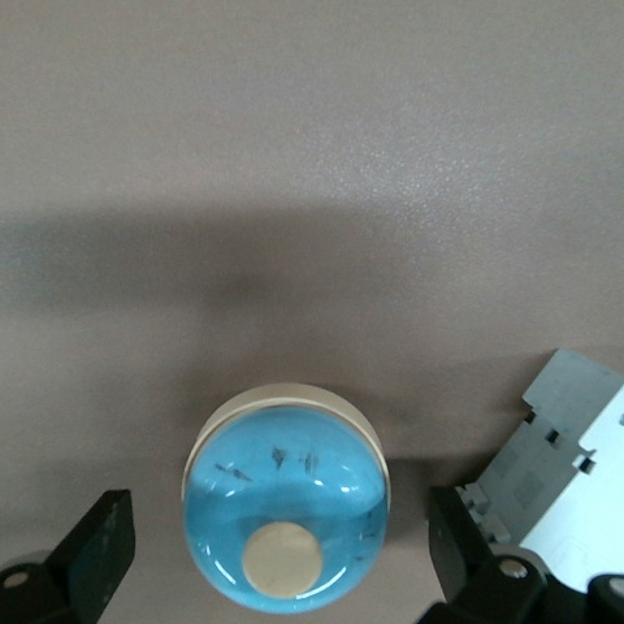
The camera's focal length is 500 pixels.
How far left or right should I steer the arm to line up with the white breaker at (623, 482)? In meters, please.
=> right by 0.088
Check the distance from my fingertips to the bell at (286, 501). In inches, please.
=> 1.6
